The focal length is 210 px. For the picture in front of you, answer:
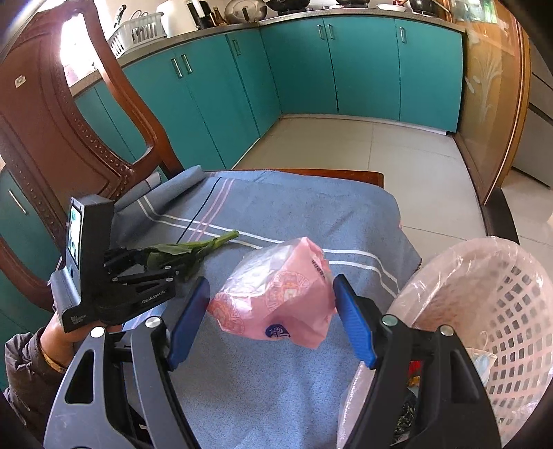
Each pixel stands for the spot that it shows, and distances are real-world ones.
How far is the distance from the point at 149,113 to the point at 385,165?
1.011 meters

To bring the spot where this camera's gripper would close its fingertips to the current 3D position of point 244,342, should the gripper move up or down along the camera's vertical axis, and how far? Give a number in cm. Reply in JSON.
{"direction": "down", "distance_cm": 7.7}

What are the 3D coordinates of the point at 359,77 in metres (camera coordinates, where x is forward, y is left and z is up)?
(1.005, -0.532, 0.907)

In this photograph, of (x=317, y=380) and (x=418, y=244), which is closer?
(x=317, y=380)

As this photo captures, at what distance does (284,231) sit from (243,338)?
0.132m

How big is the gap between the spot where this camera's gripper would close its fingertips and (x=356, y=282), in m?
0.096

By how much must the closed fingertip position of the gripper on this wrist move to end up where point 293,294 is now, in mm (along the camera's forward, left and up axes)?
(-34, -8, 4)

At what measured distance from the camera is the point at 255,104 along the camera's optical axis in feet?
3.773

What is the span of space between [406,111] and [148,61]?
142.4 cm

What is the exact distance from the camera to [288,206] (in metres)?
0.274

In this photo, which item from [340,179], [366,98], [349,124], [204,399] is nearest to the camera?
[204,399]

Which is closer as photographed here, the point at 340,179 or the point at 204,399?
the point at 204,399

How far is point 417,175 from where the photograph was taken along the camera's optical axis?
846mm

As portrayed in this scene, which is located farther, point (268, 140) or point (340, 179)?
point (268, 140)

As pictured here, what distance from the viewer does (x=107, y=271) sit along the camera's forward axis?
0.467ft

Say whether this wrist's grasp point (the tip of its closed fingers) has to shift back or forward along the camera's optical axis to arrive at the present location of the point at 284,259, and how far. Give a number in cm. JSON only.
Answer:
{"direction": "back", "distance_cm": 2.3}

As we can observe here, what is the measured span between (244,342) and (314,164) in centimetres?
98.6

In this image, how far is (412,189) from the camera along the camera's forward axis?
0.801 metres

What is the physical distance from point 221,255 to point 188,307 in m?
0.182

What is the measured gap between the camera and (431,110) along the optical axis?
924 mm

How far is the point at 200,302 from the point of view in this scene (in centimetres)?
9.7

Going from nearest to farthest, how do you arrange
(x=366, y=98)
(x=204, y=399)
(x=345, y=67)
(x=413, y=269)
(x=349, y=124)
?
(x=204, y=399) → (x=413, y=269) → (x=345, y=67) → (x=366, y=98) → (x=349, y=124)

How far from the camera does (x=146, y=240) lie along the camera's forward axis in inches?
12.79

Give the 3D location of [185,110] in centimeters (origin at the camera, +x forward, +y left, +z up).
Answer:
(74.1, 36.9, 47.8)

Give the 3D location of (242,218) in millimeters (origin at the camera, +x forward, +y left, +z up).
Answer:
(289, 42, 8)

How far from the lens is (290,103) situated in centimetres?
135.7

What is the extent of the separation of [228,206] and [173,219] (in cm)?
10.8
